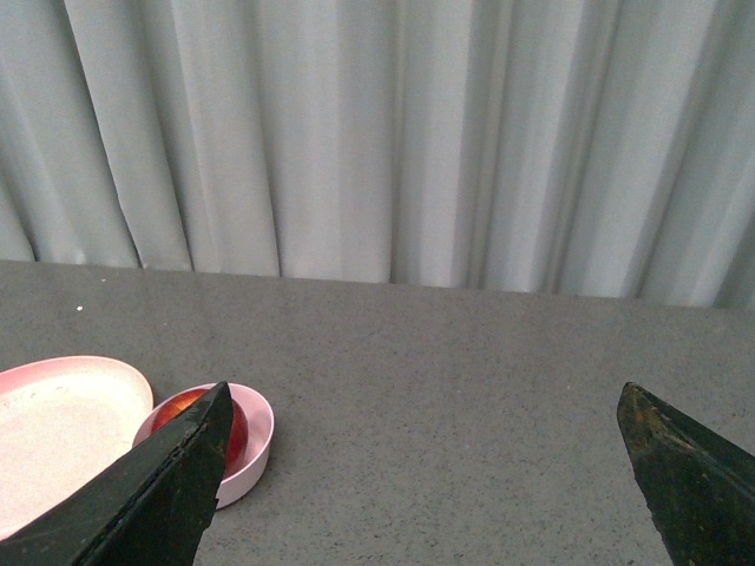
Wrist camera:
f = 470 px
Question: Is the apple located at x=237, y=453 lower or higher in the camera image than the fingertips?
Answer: Lower.

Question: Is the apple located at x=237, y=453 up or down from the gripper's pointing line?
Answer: down

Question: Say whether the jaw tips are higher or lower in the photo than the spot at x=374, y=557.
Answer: Higher.

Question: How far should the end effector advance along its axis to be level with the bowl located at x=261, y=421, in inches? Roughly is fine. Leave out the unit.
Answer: 9

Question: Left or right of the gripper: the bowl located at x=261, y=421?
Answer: left

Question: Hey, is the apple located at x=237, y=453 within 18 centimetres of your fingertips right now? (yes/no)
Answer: No.

